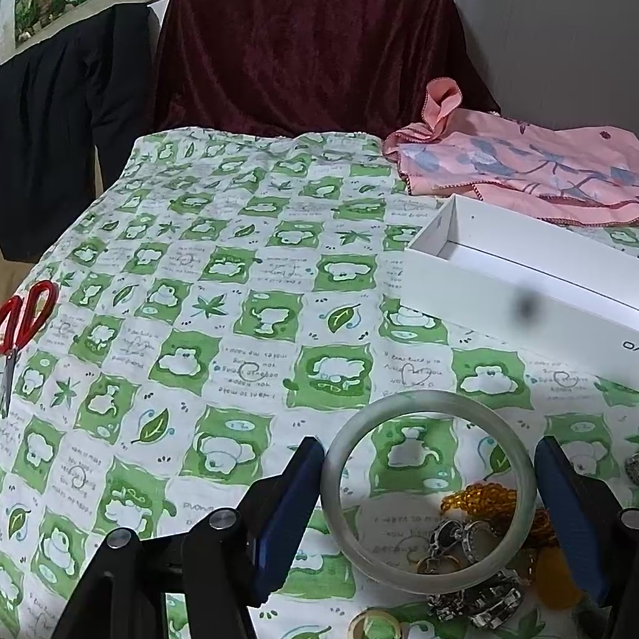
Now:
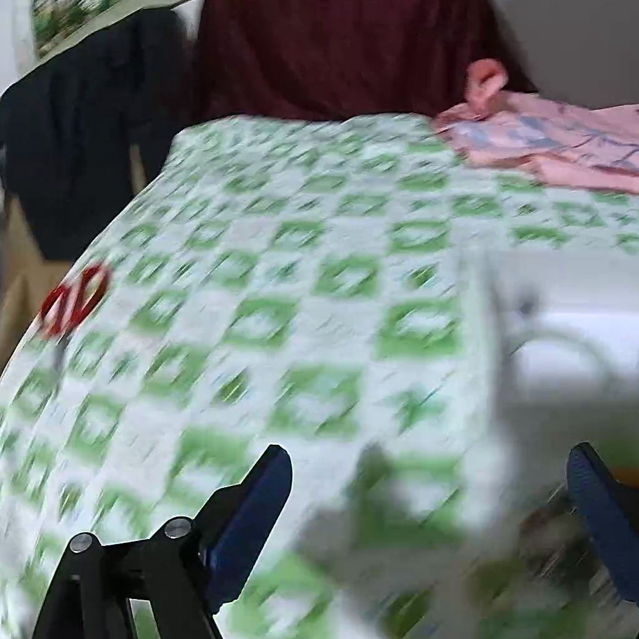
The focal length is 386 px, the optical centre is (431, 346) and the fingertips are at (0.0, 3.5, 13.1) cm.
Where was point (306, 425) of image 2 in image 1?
[219, 469]
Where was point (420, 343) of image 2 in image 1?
[331, 390]
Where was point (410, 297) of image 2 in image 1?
[328, 339]
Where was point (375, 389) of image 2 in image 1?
[285, 436]
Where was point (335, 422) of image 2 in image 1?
[245, 468]
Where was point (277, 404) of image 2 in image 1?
[193, 446]
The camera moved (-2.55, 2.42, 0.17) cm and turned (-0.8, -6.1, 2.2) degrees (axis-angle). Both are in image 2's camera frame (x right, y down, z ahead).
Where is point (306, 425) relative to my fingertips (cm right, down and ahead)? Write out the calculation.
Match in image 1: (219, 469)
Lens distortion: too large to triangulate
Depth: about 16.9 cm
Right of the camera: about -5.8 cm
Down from the camera: about 3.7 cm
Offset = (right, down, depth) - fingertips = (-5.8, 3.7, 16.9) - (0.0, 3.5, 13.1) = (-5.8, 0.2, 3.8) cm
Between the fingers? no
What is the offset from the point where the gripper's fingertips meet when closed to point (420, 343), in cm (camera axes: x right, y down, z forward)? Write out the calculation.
Match in image 1: (331, 390)
Lens distortion: too large to triangulate
Depth: about 20.5 cm
Right of the camera = (x - centre x) * depth / focal length = (420 - 431) * 20.5 / 386 = -0.6 cm
Down from the camera = (y - centre y) * depth / focal length = (343 - 346) * 20.5 / 386 = -0.2 cm
Offset = (right, down, depth) - fingertips = (-0.6, -0.2, 20.5) - (0.0, 3.5, 13.1) = (-0.6, -3.7, 7.4) cm
Between the fingers? no
